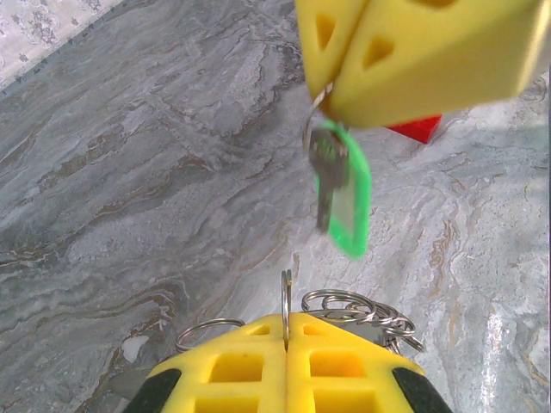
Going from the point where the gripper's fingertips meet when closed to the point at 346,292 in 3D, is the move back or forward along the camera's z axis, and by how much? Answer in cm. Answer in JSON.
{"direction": "forward", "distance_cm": 18.0}

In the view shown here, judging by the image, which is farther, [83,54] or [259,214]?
[83,54]

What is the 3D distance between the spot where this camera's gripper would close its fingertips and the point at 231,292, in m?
0.204

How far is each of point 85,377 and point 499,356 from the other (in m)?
0.311

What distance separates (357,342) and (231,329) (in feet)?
0.708

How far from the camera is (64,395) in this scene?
25.4 centimetres

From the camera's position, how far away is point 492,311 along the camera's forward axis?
0.259m

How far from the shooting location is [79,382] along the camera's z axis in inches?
10.15

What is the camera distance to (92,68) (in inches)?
20.42

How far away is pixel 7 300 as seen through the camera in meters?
0.304

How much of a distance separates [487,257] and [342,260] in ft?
0.402

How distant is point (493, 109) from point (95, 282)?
0.460 m

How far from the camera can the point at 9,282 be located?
31.4cm

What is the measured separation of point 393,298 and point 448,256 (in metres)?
0.063

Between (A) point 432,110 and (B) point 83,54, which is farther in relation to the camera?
(B) point 83,54

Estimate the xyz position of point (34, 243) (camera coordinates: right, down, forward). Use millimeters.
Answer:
(-247, 36, 337)

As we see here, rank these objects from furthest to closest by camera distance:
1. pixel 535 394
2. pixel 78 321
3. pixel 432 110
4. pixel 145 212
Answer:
pixel 145 212 > pixel 78 321 > pixel 535 394 > pixel 432 110

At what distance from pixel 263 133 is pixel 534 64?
0.351m

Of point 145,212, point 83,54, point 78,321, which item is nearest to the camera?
point 78,321

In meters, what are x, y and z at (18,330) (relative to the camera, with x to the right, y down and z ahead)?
(-0.224, 0.106, 0.286)

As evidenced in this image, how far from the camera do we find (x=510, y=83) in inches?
2.36

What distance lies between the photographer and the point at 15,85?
1.679 feet

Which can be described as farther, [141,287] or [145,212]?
[145,212]

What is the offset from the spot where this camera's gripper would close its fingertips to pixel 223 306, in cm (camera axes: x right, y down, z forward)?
(-4.8, 4.8, 18.9)

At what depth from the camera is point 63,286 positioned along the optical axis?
1.006ft

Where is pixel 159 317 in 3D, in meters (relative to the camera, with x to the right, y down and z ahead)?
(-0.100, 0.093, 0.281)

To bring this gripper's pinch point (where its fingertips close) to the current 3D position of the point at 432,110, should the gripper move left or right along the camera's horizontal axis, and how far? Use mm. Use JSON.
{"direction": "right", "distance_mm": 30}
